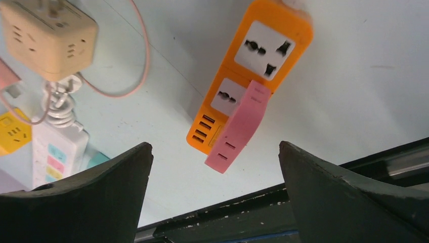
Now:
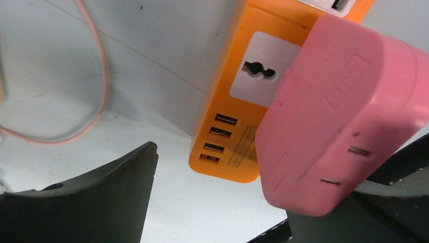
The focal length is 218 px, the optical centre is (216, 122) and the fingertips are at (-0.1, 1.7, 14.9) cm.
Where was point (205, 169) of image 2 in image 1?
[195, 145]
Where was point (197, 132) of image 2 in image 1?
[193, 121]
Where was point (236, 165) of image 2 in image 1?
[211, 146]
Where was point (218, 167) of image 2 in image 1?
[202, 145]
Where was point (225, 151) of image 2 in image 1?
[207, 137]
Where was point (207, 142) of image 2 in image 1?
[197, 129]
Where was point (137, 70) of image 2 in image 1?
[165, 70]
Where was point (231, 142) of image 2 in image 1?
[211, 132]
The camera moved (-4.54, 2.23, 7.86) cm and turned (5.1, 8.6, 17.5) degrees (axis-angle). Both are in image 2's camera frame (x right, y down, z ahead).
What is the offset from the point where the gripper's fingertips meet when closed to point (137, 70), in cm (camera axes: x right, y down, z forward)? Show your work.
In image 1: (165, 70)
Lens distortion: small
Without the rotation = (165, 70) rotated by (-5.1, -8.6, -17.5) degrees = (119, 111)
Shift in y = 111 − 70 = 41 px
Pixels from centre = 111 − 122 = -11 px
Depth = (focal length × move down − pixels from centre × move ahead) / shift = (218 × 2.23 − (-11) × 7.86) / 41 = (486.14 − (-86.46)) / 41 = 572.6 / 41 = 14.0 cm
Right of the camera = (x − centre x) × depth / focal length = (137 − 216) × 14.0 / 218 = -5.1 cm
Down from the camera = (y − centre y) × depth / focal length = (70 − 122) × 14.0 / 218 = -3.3 cm
From the fingertips = (right, down, depth) − fingertips = (-5.1, -3.3, 14.0) − (-0.1, 1.7, 14.9) = (-5.0, -5.0, -0.9) cm
Between the fingers? no
